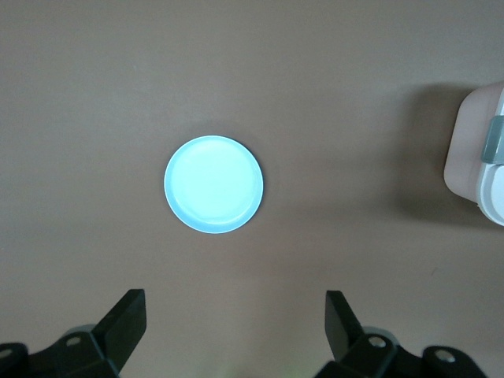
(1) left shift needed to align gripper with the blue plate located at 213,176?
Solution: yes
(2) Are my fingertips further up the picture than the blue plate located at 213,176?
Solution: no
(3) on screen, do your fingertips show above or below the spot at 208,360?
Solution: above
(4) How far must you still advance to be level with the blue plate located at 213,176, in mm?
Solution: 427
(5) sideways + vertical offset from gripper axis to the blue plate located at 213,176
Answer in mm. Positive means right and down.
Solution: (-70, -55)
